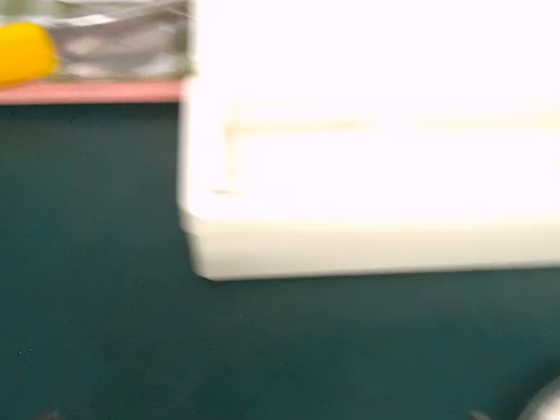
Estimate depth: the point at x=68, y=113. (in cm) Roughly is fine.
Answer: The distance between the lens and the point at x=68, y=113 is 34 cm.
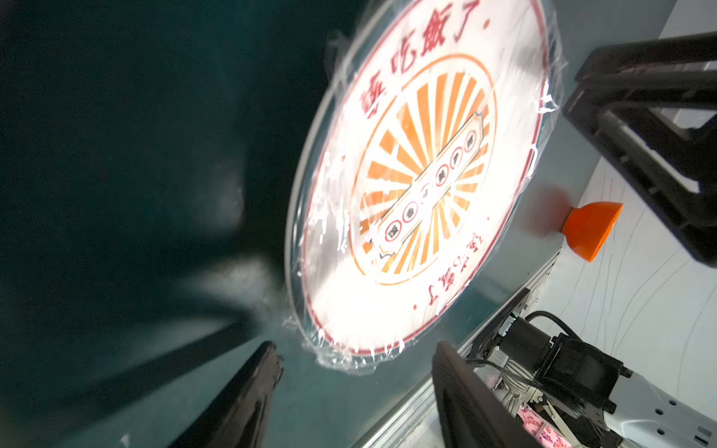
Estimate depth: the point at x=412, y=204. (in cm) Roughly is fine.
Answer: The distance between the lens and the point at x=412, y=204 is 12 cm.
